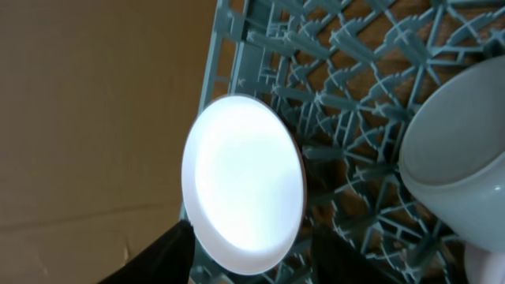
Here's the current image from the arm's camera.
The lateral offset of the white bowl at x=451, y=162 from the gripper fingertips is 0.117 m right.
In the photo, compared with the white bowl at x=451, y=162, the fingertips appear lower.
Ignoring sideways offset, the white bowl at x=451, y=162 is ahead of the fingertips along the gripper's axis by 0.057 m.
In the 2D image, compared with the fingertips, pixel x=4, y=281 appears lower.
